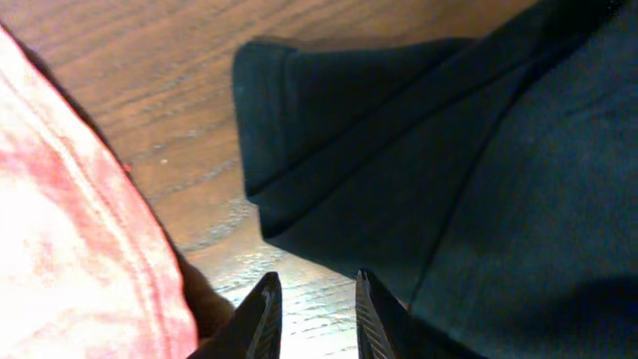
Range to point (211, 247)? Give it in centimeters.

13.2 cm.

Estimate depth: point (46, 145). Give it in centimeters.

14.0 cm.

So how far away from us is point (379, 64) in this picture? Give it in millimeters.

121 mm.

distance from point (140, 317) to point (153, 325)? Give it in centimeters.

0.7 cm.

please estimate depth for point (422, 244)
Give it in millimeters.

120 mm.

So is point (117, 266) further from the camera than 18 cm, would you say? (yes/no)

No.

